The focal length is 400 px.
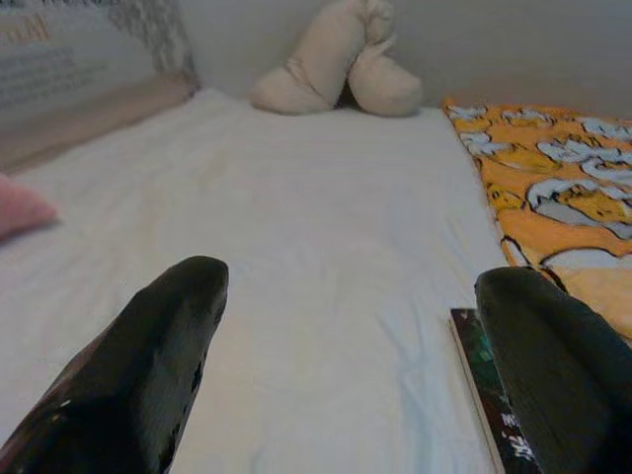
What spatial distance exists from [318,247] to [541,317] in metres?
0.443

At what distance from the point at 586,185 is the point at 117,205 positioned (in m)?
0.767

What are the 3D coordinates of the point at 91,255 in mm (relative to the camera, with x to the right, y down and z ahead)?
(-272, 21, 483)

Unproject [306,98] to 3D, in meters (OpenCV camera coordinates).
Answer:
(-0.033, -0.385, 1.113)

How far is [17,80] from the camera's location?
2.481 feet

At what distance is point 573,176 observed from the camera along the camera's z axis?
2.387 ft

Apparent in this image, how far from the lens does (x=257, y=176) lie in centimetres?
72.3

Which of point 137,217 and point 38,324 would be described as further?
point 137,217

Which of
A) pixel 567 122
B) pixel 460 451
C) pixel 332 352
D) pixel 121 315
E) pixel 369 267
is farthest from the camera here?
pixel 567 122

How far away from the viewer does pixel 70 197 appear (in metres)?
0.628

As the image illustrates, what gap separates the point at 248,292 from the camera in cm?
43.1

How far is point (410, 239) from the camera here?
0.539m

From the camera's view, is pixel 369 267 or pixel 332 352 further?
pixel 369 267

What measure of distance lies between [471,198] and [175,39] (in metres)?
1.079

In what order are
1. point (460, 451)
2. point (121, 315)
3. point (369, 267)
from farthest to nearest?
point (369, 267)
point (460, 451)
point (121, 315)

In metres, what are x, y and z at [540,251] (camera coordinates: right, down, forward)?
(0.273, 0.016, 0.496)

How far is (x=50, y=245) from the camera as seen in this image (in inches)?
19.67

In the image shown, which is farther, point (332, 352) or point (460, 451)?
point (332, 352)

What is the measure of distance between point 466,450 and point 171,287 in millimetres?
277

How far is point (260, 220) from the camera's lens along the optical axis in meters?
0.574

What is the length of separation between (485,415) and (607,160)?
0.746 m

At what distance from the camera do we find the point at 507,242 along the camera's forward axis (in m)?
0.517

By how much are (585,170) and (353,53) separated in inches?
25.43
